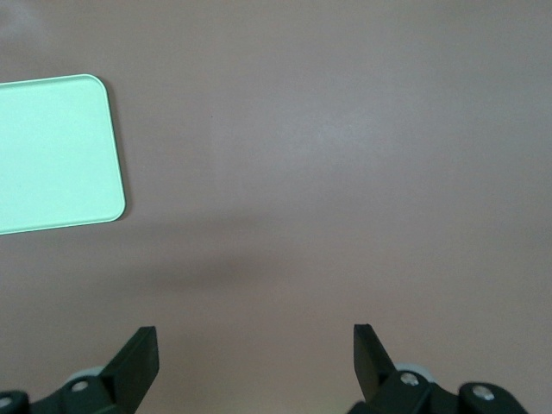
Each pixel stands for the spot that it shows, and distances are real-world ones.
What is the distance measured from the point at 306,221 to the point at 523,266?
0.44 m

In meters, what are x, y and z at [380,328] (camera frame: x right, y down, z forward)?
(0.203, 0.237, 0.657)

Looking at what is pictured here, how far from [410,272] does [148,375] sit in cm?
59.6

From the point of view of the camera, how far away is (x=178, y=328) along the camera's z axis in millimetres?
652

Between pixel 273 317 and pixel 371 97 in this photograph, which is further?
pixel 273 317

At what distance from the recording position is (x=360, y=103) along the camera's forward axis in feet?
1.99

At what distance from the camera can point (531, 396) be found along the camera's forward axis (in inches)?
26.66

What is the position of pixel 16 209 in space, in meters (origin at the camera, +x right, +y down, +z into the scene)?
(-0.486, 0.001, 0.614)

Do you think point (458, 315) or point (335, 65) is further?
point (458, 315)

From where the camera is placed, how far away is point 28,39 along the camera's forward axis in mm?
587

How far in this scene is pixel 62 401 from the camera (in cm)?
9.8

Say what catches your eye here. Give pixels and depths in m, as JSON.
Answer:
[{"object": "tray", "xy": [56, 155], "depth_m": 0.607}]

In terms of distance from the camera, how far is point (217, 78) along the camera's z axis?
59.9 centimetres

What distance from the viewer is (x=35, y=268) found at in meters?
0.64

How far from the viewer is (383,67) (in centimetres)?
60.0

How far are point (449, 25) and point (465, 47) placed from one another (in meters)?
0.05

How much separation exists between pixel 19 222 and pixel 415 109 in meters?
0.76
